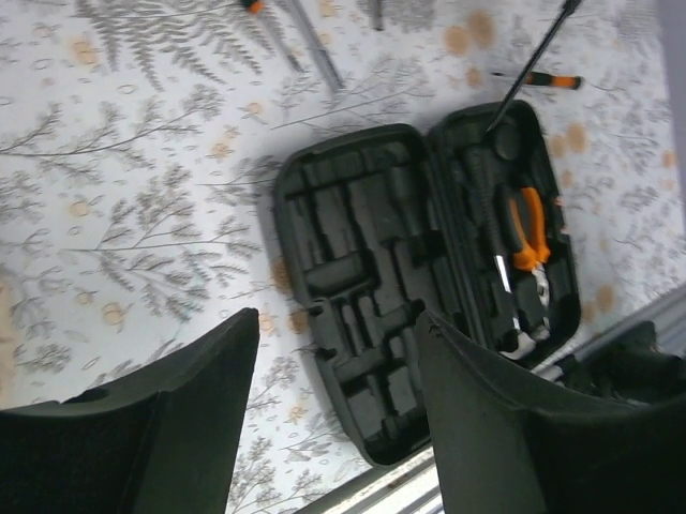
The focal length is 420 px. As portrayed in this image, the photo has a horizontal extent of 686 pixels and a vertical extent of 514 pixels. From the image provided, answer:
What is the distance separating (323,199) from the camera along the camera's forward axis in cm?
30.1

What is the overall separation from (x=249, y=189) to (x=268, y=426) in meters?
0.17

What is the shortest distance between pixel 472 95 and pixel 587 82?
0.21m

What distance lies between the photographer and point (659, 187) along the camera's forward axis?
1.943ft

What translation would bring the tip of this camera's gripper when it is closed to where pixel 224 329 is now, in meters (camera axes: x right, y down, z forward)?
(-0.030, 0.000, -0.032)

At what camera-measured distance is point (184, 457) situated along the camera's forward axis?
0.265 ft

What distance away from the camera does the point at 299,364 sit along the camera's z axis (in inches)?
12.55

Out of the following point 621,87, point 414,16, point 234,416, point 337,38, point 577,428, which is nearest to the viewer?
point 577,428

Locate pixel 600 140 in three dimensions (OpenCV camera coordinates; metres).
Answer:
(0.322, -0.154, 0.519)

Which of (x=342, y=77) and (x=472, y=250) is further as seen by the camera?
(x=472, y=250)

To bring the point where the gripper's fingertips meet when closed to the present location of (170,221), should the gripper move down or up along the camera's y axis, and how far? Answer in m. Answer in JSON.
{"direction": "up", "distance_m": 0.046}

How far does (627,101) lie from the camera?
1.809 ft

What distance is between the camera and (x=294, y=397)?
1.039 feet

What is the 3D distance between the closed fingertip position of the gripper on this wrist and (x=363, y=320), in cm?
17.1

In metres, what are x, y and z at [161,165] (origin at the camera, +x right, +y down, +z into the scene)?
(-0.121, -0.064, 0.272)

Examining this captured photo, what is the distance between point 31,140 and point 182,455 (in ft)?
0.80

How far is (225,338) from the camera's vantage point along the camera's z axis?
0.11m

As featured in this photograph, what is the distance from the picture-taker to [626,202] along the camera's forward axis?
548 mm

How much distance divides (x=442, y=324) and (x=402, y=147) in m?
0.26

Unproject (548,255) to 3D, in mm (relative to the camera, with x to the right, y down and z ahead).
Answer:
(210, -8, 429)

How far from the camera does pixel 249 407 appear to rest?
29.9cm

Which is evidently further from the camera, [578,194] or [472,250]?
[578,194]

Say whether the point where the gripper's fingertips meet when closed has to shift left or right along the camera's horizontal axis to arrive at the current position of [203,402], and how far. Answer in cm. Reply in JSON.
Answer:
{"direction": "left", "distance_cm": 2.7}

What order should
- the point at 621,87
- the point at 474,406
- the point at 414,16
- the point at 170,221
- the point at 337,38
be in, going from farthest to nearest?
the point at 621,87
the point at 414,16
the point at 337,38
the point at 170,221
the point at 474,406

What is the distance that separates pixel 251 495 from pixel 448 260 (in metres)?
0.24

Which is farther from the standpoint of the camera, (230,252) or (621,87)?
(621,87)

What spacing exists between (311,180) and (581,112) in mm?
383
